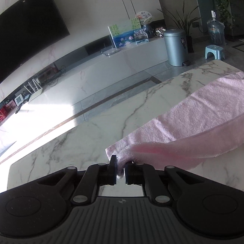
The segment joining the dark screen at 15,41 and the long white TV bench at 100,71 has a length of 1.007 metres.
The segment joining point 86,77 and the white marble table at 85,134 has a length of 1.054 metres.
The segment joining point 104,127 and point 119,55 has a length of 1.136 metres.
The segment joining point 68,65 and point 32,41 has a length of 0.539 metres.
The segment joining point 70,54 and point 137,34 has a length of 0.792 metres.
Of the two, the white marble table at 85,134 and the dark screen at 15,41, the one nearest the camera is the white marble table.
